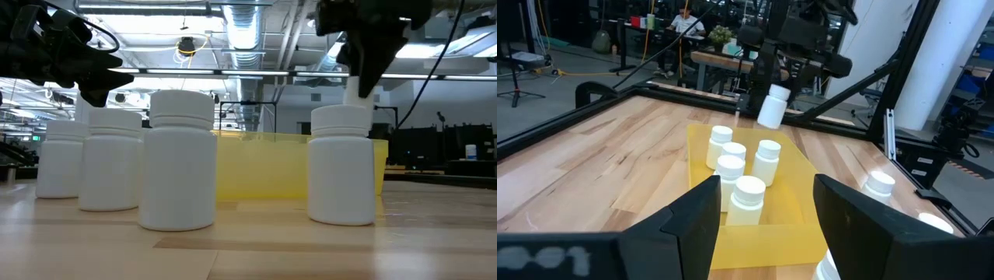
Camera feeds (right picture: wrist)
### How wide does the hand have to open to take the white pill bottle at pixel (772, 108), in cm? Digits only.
3.9

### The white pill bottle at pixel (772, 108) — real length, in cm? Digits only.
7.4

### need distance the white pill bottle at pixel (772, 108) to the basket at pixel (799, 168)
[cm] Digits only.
10.9

